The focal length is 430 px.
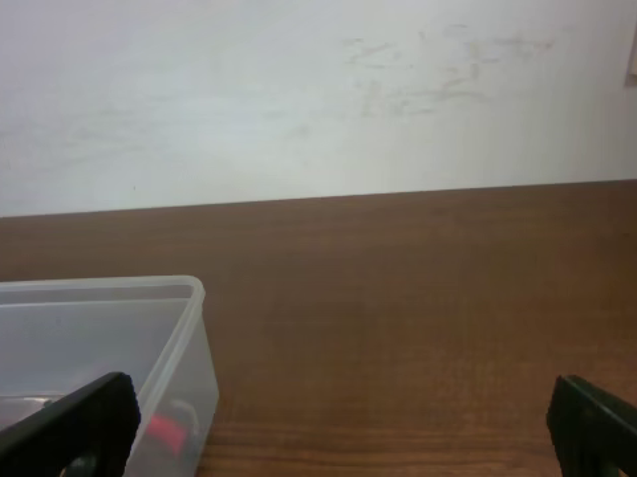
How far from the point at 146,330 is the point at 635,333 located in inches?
14.71

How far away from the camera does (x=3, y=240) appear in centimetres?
62.6

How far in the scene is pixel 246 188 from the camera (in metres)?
0.644

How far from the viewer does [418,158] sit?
23.44 inches

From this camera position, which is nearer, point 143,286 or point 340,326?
point 143,286

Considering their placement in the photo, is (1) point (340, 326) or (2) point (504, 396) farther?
(1) point (340, 326)

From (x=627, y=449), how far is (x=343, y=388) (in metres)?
0.266

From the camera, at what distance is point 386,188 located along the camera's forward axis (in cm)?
62.2

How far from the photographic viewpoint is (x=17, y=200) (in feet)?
2.269

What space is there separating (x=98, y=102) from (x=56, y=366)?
1.331 ft

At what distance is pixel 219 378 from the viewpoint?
1.129 feet

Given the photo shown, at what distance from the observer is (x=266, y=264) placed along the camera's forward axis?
19.29 inches

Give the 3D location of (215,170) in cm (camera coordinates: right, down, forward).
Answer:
(-14.9, -9.9, 63.4)

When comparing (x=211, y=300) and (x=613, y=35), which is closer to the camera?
(x=211, y=300)

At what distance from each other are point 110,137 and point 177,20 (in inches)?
7.62

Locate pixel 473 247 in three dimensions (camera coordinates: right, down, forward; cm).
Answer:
(17.2, 1.0, 47.1)

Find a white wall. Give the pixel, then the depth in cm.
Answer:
[315,92], 56.7 cm

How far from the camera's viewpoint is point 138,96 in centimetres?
59.2
